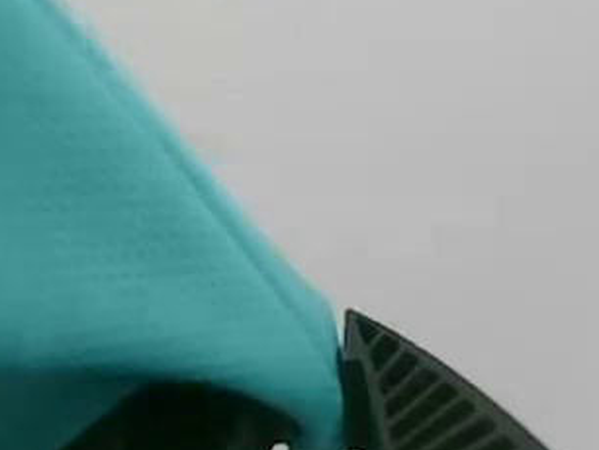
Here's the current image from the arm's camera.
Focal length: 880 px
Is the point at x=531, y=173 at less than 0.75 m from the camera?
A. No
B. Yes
B.

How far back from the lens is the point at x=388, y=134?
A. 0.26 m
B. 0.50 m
B.

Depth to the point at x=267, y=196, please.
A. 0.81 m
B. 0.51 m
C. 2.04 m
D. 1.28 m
B.

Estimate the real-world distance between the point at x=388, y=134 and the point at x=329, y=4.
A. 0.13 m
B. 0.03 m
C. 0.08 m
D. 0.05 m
C.

